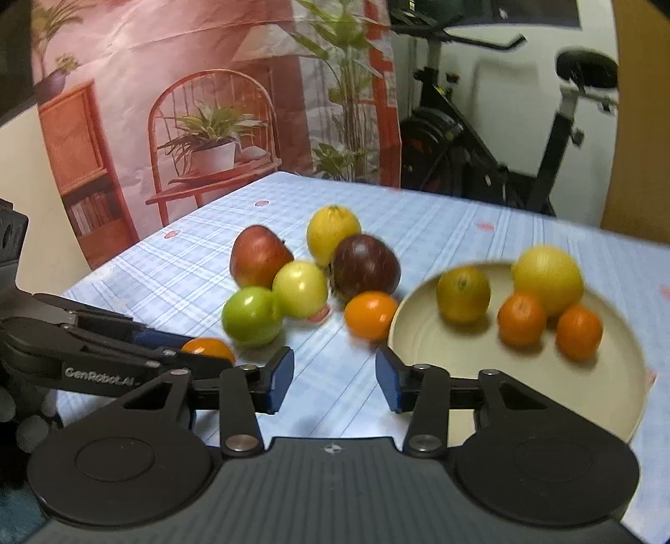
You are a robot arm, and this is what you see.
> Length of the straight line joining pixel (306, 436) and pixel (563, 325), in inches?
Around 7.4 in.
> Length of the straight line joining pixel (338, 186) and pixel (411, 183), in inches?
Around 33.2 in.
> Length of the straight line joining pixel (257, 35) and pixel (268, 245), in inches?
Around 33.1 in.
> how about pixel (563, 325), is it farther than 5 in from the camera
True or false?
true
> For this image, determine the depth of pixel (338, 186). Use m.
About 0.542 m from the camera.
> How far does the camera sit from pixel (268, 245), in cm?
About 25.7 cm.
